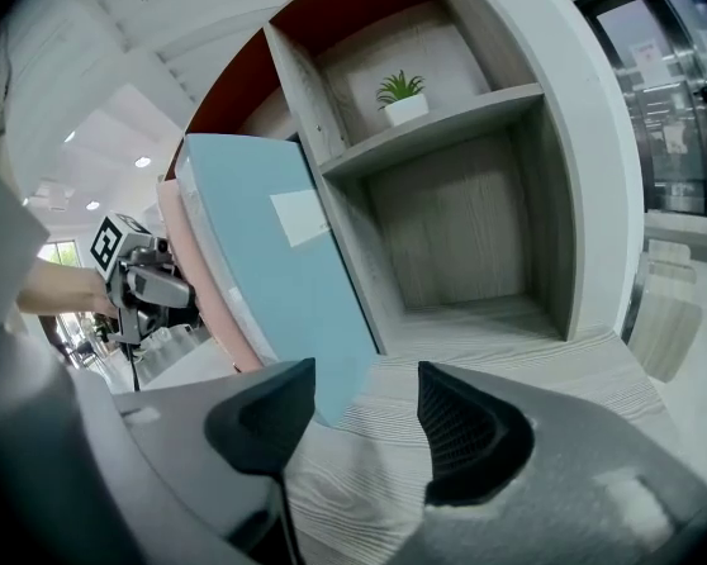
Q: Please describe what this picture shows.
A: A gripper is positioned before a wood-grain shelving unit that holds a small potted plant, with a light blue file-like object and a pink one standing beside each other at the left, while a person's arm and another device are visible further left.
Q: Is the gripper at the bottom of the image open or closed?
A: It is open.
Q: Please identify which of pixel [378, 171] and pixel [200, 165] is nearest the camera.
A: pixel [200, 165]
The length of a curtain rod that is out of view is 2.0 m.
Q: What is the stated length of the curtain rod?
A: 2.0 m
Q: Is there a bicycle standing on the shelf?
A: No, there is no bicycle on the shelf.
